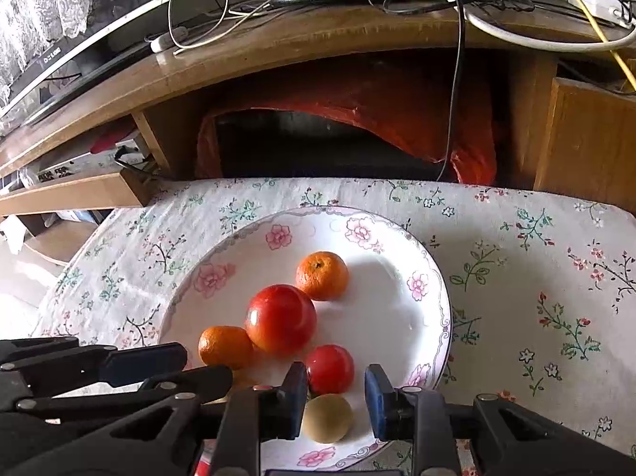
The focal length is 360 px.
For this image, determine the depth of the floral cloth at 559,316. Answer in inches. 7.5 in.
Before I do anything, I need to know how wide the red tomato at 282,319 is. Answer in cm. 4.0 cm.
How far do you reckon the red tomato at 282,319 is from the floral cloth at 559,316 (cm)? 17.0 cm.
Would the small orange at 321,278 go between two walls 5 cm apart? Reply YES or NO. YES.
